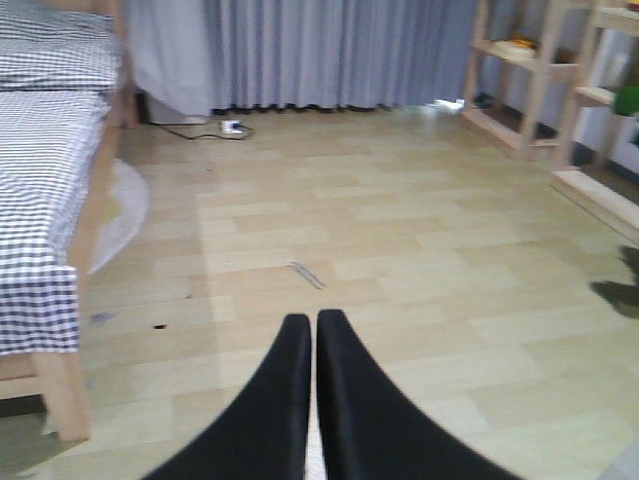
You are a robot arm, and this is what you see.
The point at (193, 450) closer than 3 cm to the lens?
no
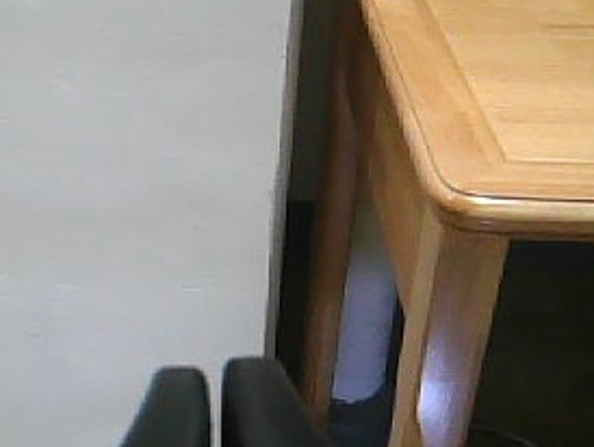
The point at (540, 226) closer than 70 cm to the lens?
yes
